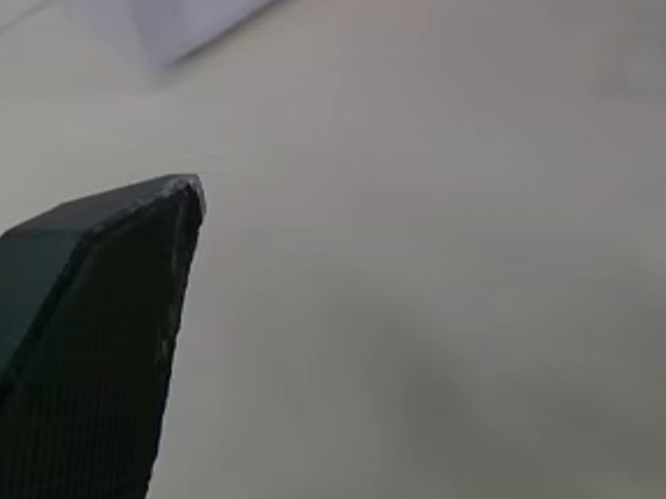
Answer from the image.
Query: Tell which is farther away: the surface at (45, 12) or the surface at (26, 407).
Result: The surface at (45, 12)
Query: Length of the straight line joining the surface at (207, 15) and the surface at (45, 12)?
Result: Roughly 7.3cm
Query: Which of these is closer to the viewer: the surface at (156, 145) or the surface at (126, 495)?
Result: The surface at (126, 495)
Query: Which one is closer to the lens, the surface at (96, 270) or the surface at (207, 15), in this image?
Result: The surface at (96, 270)
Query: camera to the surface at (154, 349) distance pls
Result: Roughly 8.9cm
